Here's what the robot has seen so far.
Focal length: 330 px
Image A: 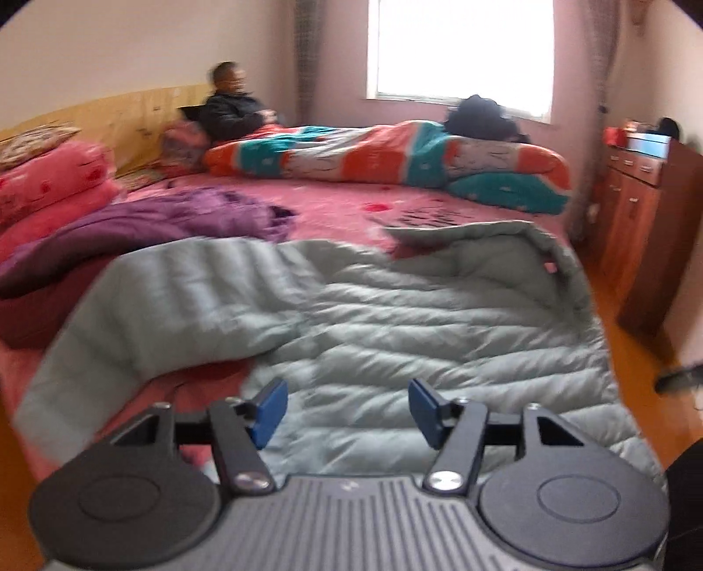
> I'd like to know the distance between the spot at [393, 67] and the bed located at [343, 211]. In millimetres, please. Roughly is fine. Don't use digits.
Two thousand sixty-seven millimetres
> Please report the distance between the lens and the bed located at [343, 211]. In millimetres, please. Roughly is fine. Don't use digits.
Seven hundred sixty-one millimetres
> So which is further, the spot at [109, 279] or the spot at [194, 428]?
The spot at [109, 279]
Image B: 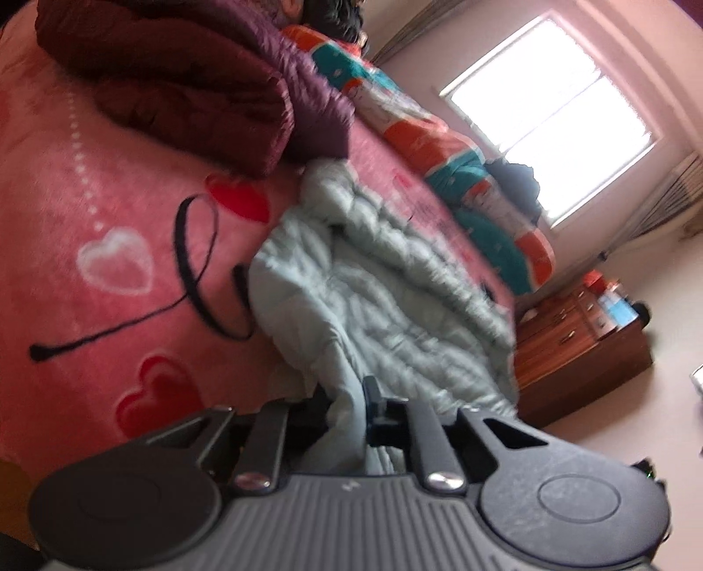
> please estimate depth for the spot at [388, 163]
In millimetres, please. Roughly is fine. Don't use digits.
Eight hundred five millimetres
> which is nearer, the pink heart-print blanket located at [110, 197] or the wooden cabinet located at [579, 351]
The pink heart-print blanket
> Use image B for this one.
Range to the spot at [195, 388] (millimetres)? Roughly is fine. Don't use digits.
One hundred seventy-three millimetres
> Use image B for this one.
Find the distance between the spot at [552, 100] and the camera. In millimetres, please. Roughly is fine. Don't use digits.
One thousand seven hundred eighty-four millimetres
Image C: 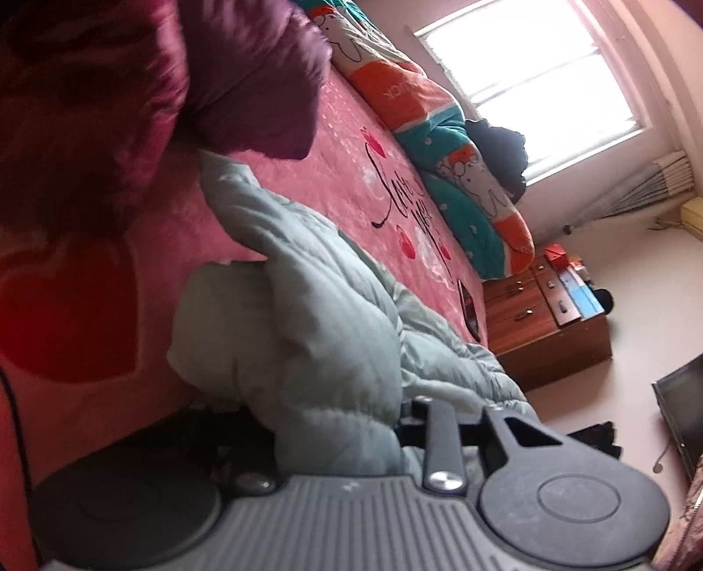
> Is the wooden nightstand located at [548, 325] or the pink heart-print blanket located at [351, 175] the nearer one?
The pink heart-print blanket
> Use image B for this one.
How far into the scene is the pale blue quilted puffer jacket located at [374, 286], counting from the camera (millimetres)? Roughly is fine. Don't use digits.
Three hundred thirty-five millimetres
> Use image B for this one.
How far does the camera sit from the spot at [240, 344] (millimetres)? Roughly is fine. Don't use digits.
Two hundred fifteen millimetres
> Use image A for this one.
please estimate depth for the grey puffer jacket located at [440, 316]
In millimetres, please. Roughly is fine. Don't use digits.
Three hundred fifty-five millimetres
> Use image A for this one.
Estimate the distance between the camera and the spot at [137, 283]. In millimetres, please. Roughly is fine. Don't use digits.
Two hundred eighty-one millimetres
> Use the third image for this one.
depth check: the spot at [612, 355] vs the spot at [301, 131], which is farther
The spot at [612, 355]
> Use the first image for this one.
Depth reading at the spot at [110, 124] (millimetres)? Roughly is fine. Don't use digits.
One thousand one hundred fifty-two millimetres
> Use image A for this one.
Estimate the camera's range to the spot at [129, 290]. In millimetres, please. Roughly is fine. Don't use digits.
Two hundred seventy-eight millimetres
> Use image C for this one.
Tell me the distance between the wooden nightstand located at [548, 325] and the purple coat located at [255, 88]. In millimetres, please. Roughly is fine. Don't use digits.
One thousand five hundred fifty-four millimetres
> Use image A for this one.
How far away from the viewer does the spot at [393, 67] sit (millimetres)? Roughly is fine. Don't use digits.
One thousand nine hundred ninety-one millimetres
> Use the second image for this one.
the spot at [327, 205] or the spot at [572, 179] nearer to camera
The spot at [327, 205]
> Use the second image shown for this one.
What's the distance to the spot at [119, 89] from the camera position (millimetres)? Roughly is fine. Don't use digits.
Two hundred twelve millimetres
